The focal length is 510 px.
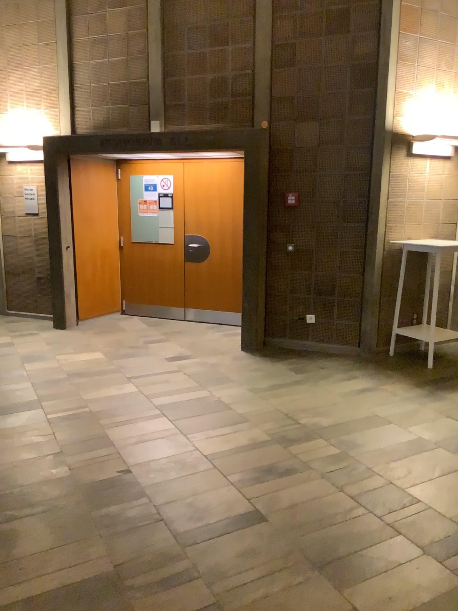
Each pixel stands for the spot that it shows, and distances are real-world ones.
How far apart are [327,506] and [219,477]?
0.61 m

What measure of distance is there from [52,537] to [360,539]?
1413 mm

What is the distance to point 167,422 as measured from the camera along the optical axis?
3.54 metres

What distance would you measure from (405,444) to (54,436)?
2284 millimetres

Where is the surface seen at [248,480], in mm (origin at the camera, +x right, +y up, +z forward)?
(112, -1009, 2826)

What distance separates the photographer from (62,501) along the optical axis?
2.59 metres

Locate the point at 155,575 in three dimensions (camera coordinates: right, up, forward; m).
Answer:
(-0.30, -1.14, 2.09)

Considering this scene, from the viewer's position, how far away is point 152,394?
4078mm

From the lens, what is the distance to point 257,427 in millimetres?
3502

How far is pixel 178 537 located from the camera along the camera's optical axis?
2.32 meters

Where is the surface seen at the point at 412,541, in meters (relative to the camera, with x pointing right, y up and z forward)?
(0.85, -1.11, 2.32)

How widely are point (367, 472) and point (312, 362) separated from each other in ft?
6.78

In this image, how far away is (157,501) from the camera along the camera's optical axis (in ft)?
8.53

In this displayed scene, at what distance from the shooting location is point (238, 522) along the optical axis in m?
2.44

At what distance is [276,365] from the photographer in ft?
16.0

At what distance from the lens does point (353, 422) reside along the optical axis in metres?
3.60
